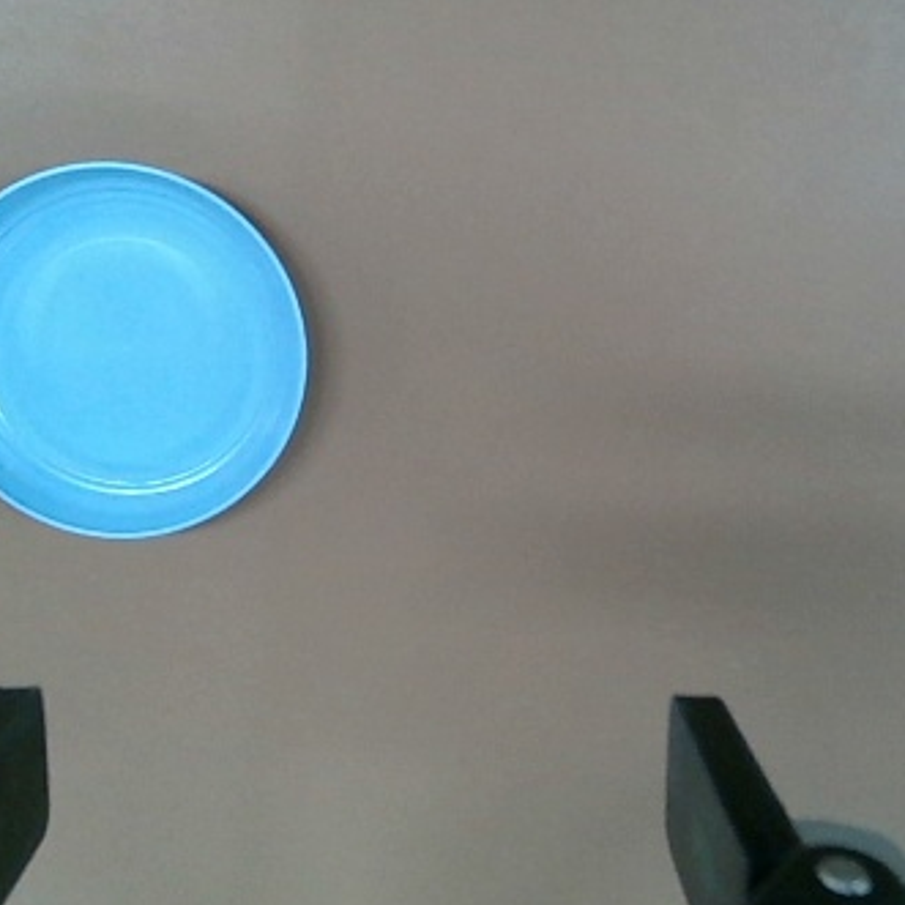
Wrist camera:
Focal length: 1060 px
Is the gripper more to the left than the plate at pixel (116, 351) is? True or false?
false
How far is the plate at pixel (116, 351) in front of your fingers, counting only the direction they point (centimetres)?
40.6
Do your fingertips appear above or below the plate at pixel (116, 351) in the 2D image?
below
